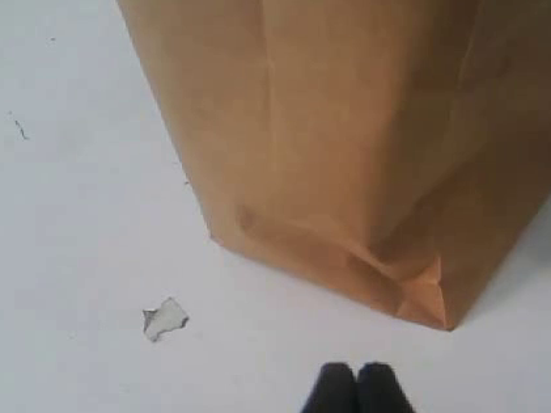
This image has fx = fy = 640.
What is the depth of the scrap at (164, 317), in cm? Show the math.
Real span ≈ 1.8 cm
Opposite edges: (143, 329), (182, 308)
Span in pixels = √((182 - 143)² + (329 - 308)²) = 44 px
Distance = focal length · real span / span in pixels = 640 · 1.8 / 44 = 26.2 cm
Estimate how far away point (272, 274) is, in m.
0.290
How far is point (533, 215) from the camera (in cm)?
31.1
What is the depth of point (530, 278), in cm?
28.0
